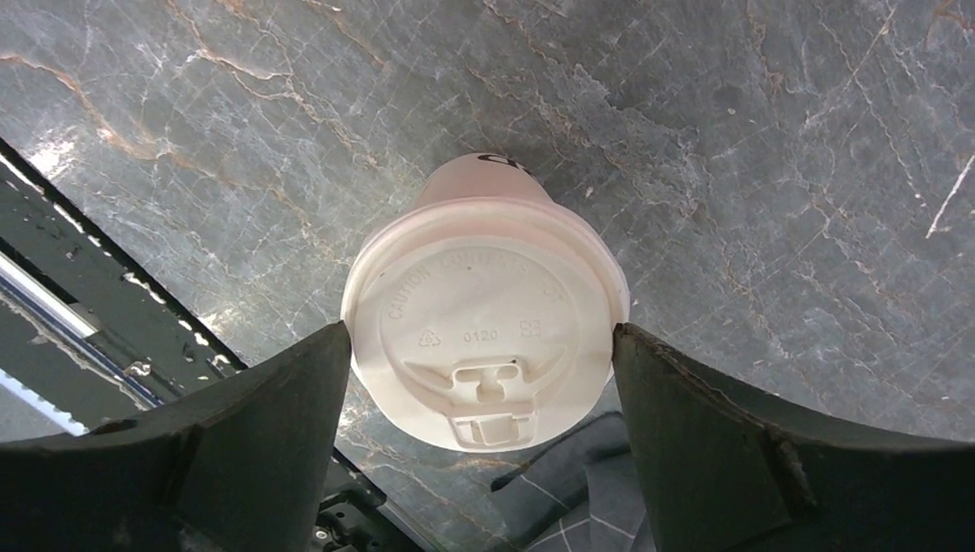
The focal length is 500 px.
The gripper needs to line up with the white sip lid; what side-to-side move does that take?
right: 0.2 cm
